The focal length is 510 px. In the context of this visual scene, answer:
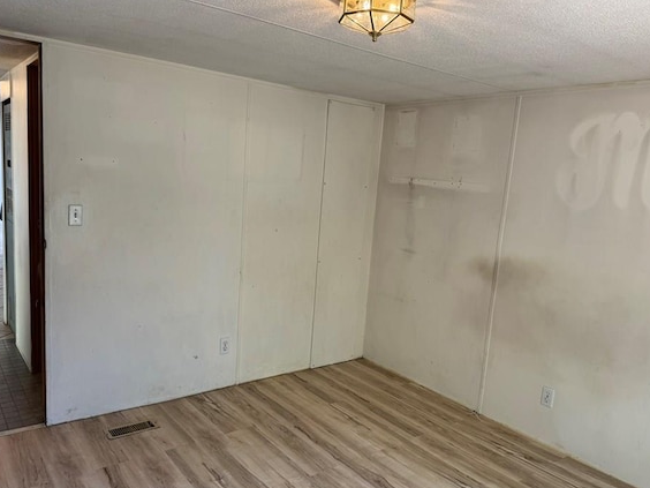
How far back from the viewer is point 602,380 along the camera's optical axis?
110 inches

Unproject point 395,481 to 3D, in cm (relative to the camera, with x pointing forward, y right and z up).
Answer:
(256, 36, -121)

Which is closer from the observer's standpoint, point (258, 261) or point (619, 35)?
point (619, 35)

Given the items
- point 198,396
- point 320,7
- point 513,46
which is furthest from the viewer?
point 198,396

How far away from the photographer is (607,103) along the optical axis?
2758mm

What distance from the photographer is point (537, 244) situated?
307 cm

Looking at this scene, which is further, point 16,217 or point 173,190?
point 16,217

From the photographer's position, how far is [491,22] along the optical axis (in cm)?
185

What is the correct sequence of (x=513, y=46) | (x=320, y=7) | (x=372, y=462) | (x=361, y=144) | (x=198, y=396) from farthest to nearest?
1. (x=361, y=144)
2. (x=198, y=396)
3. (x=372, y=462)
4. (x=513, y=46)
5. (x=320, y=7)

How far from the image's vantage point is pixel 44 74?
8.52 ft

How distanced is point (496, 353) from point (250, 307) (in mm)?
1676

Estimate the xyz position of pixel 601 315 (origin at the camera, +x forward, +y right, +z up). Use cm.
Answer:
(279, 150, -39)

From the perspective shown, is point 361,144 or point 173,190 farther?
point 361,144

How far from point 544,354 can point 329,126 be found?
2116 mm

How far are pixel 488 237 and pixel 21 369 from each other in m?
3.35

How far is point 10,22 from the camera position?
225 centimetres

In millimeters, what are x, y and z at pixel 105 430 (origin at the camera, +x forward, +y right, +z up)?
(2820, -1239, -1053)

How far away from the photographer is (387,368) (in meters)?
4.06

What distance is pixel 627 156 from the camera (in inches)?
106

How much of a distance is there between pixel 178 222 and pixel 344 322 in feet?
5.47

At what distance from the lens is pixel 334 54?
8.11 feet

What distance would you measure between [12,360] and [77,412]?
1.19 m

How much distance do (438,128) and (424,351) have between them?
63.4 inches
